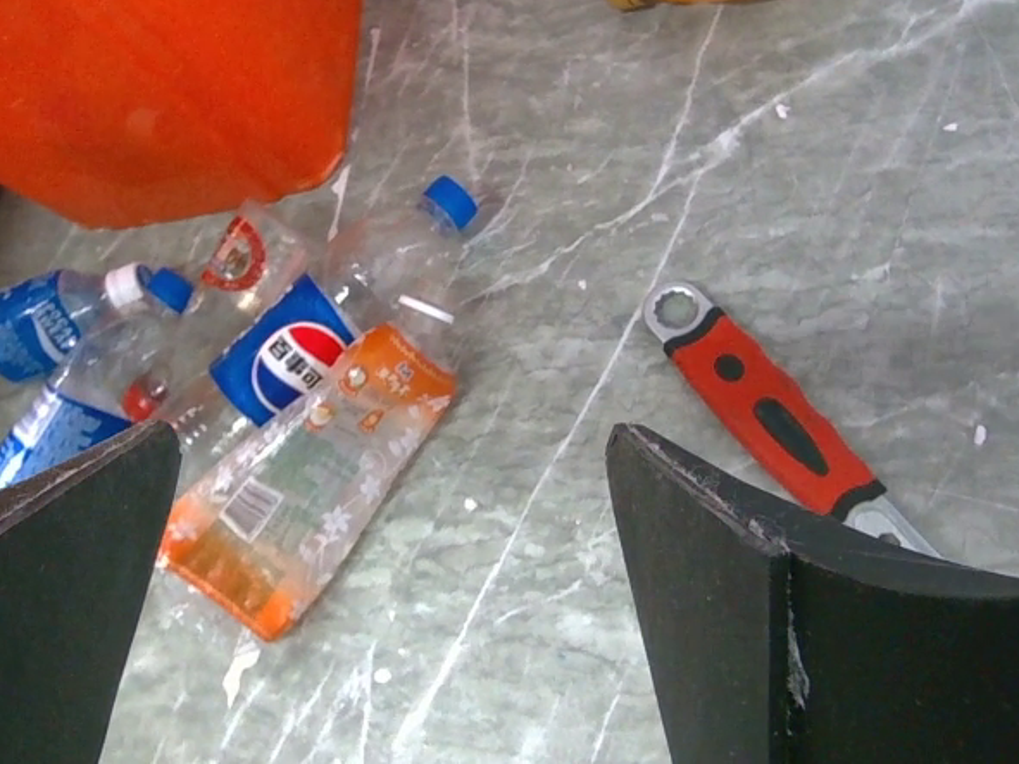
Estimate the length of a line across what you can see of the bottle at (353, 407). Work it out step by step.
True size ≈ 18.6 cm
Edge pixels: (210, 597), (431, 304)
Size in pixels = √((431 − 210)² + (597 − 304)²) = 367 px
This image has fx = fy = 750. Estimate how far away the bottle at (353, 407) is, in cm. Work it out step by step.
Distance from the camera = focal length × true size ÷ size in pixels = 750 × 18.6 ÷ 367 = 38.0 cm
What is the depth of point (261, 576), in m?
0.380
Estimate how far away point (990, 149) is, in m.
0.352
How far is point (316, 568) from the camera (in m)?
0.385
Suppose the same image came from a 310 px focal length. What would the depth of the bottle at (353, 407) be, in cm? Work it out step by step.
Distance from the camera = focal length × true size ÷ size in pixels = 310 × 18.6 ÷ 367 = 15.7 cm
